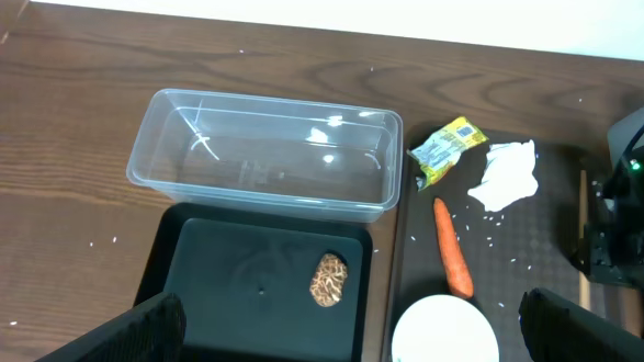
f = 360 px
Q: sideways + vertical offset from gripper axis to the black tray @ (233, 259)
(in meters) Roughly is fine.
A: Left: 0.16 m; down: 0.22 m
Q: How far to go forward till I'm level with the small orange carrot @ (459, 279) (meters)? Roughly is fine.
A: About 0.28 m
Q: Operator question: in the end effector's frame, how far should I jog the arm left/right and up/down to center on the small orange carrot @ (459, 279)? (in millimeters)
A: Right: 132 mm; down: 232 mm
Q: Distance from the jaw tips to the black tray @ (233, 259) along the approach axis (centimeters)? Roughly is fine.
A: About 31 cm
